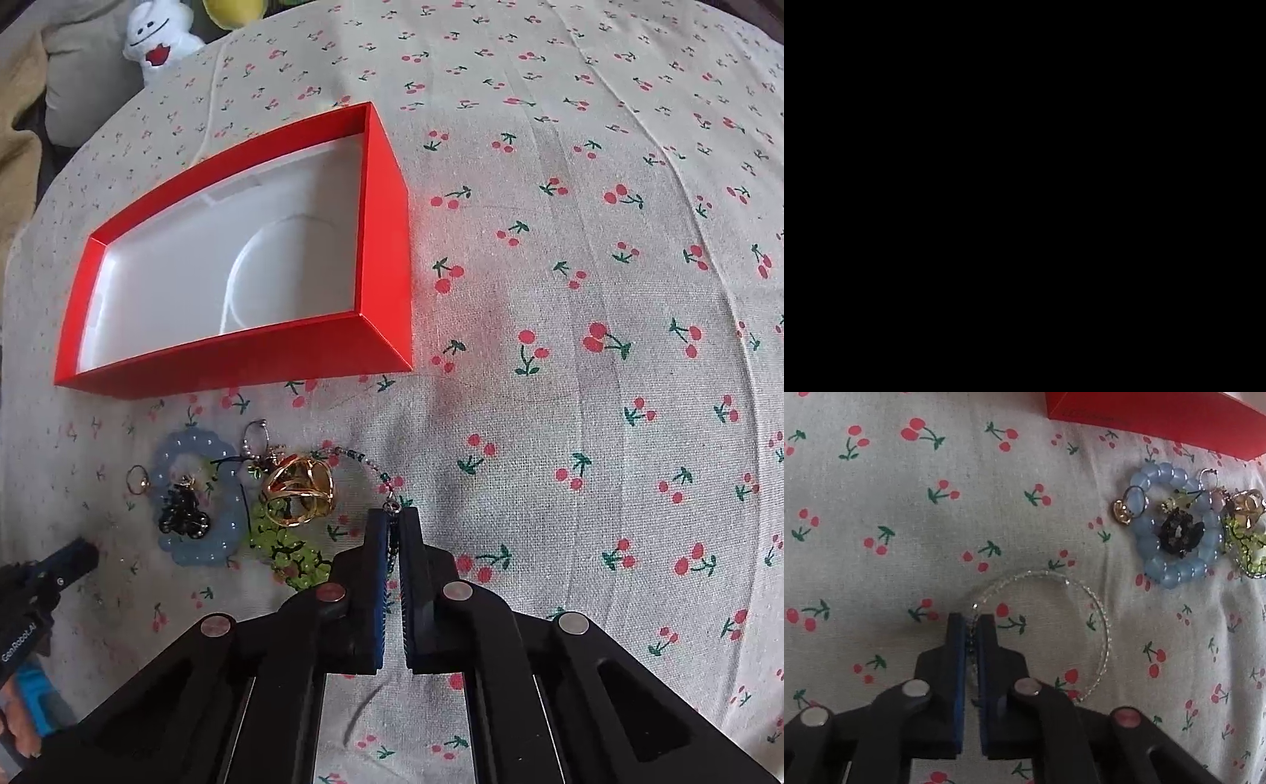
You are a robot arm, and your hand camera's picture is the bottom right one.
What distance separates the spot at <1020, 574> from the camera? 13.3 cm
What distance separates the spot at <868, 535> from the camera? 11.5 cm
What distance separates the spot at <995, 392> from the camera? 13.5 cm
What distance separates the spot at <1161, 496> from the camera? 16.3 cm
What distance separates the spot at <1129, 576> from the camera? 15.2 cm
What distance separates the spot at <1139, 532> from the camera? 15.5 cm
